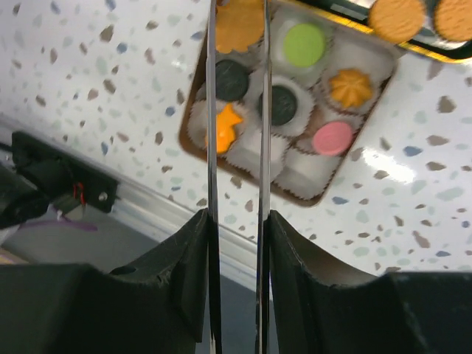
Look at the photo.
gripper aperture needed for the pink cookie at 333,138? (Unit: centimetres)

4.1 cm

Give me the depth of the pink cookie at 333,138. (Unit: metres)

0.317 m

